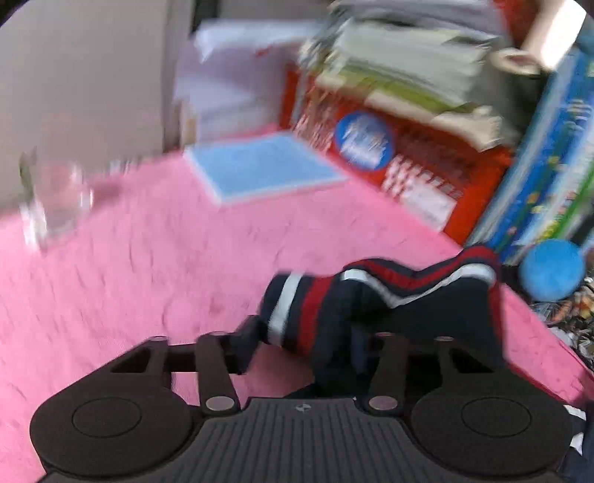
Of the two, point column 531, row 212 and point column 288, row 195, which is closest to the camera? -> Pretty sure it's point column 531, row 212.
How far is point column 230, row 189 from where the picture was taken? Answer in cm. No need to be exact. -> It's roughly 31 cm from the lens.
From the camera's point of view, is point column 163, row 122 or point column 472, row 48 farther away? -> Point column 163, row 122, it's more distant.
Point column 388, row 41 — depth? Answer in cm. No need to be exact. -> Point column 388, row 41 sits about 22 cm away.
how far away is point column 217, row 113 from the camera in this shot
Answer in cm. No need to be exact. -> It's 38 cm away.
